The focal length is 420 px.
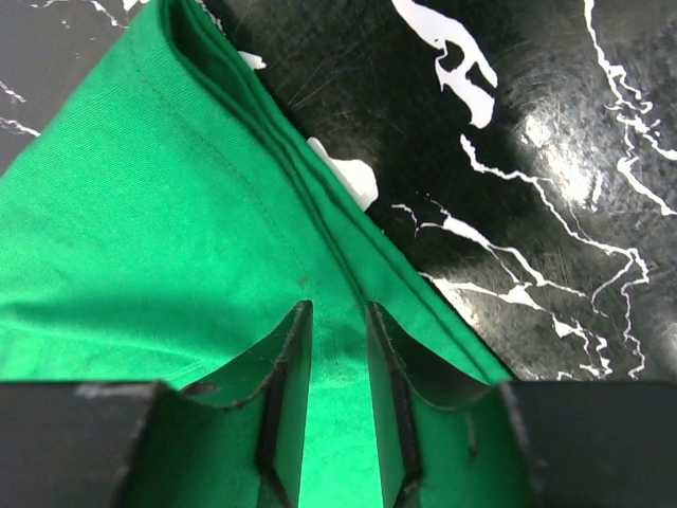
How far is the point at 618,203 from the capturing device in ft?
0.393

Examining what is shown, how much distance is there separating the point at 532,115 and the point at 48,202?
193mm

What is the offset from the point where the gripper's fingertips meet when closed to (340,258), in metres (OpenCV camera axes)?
(0.001, -0.019, 0.003)

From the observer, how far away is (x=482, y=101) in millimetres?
116

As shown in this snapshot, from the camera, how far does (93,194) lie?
170mm

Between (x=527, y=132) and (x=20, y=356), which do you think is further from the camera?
(x=20, y=356)

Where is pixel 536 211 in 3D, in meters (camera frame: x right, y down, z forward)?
(0.060, -0.015, 0.127)

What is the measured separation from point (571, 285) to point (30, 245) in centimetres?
23.4

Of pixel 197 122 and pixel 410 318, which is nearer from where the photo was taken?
pixel 197 122

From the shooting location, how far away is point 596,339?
5.65 inches

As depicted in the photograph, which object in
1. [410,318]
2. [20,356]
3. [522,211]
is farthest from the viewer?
[20,356]

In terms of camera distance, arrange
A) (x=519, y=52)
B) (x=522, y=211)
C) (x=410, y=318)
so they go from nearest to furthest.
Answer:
(x=519, y=52) → (x=522, y=211) → (x=410, y=318)

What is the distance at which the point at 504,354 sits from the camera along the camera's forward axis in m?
0.157

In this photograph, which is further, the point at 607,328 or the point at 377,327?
the point at 607,328

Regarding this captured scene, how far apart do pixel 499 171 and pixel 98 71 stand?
0.134 metres

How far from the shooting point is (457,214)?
135 mm

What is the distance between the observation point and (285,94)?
0.130m

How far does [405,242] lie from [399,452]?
8.5 centimetres

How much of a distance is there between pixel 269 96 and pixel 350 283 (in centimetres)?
7.0

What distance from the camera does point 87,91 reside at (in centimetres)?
14.0

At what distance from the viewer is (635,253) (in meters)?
0.125

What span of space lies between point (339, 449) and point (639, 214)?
0.571 ft

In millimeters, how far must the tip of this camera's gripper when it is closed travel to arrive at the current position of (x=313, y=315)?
21

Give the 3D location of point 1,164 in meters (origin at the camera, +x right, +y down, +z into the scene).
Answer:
(-0.149, -0.041, 0.179)

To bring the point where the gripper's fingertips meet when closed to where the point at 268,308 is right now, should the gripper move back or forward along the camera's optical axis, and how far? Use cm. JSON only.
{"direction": "forward", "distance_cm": 2.8}

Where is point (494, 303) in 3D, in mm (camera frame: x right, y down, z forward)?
(54, 16, 148)

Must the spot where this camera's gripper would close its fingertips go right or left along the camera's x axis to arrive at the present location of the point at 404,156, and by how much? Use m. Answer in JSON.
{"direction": "right", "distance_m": 0.021}
